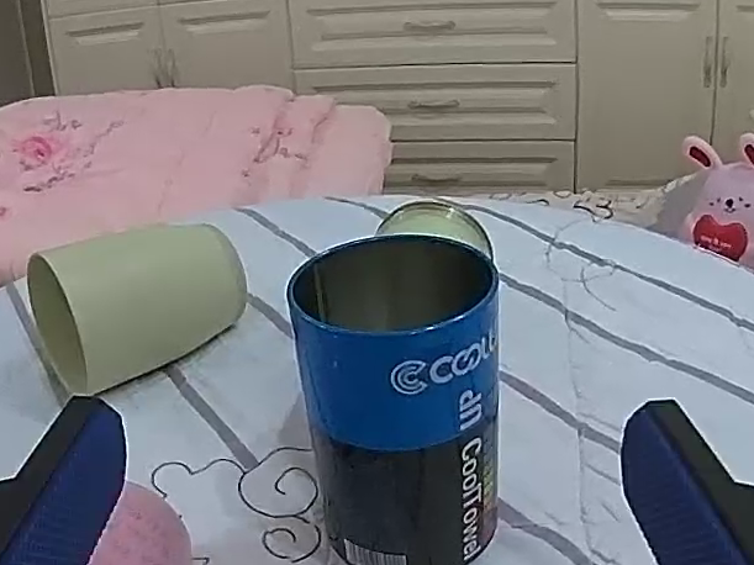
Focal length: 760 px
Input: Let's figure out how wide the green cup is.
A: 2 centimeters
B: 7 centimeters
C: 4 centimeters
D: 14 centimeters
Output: B
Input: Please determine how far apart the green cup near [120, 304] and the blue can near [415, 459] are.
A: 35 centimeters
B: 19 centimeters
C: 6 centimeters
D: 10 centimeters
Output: B
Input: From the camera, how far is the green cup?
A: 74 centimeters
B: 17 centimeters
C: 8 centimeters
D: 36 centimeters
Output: D
